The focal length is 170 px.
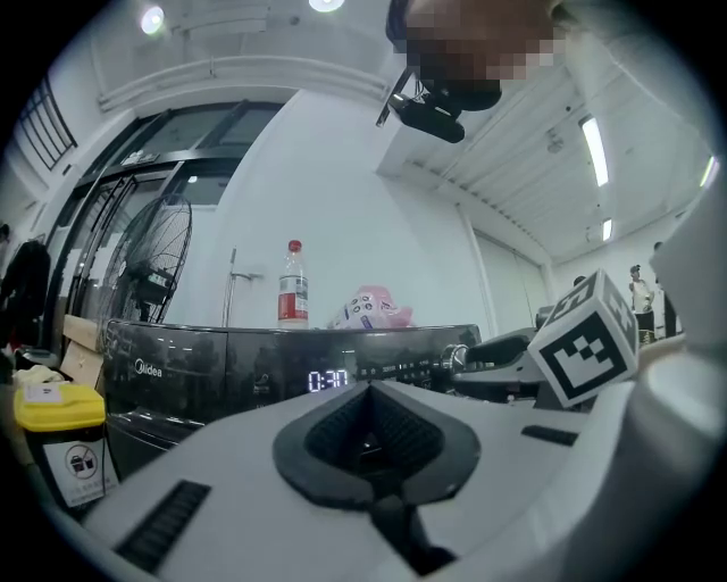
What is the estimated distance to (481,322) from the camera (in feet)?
4.639

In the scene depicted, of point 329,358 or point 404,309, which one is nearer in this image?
point 329,358

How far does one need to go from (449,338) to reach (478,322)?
1.527 meters

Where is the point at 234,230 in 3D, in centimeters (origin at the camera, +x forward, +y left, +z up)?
(84.6, 78.0, 36.9)

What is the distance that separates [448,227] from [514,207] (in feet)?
5.419

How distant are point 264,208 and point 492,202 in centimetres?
281.3

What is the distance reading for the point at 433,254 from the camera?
138.2 centimetres

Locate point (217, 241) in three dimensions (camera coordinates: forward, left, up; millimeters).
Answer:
(792, 856, 293)

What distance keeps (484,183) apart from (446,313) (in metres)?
1.810

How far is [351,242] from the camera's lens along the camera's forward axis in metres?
1.111

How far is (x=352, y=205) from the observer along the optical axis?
120.1cm

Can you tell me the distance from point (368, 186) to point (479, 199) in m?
1.741

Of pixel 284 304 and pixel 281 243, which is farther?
pixel 281 243

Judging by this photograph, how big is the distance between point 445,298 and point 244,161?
192.1cm

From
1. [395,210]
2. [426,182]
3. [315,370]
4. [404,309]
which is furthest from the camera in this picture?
[426,182]

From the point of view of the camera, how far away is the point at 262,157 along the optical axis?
3.391ft

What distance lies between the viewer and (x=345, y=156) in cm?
133.9

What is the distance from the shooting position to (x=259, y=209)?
0.934 meters

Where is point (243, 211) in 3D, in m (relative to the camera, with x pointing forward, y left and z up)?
(0.890, 0.766, 0.504)

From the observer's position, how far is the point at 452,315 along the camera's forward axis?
1.288m

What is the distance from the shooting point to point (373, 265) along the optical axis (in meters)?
1.125

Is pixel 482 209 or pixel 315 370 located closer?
pixel 315 370

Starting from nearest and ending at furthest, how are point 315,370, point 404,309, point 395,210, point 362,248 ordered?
point 315,370 < point 404,309 < point 362,248 < point 395,210
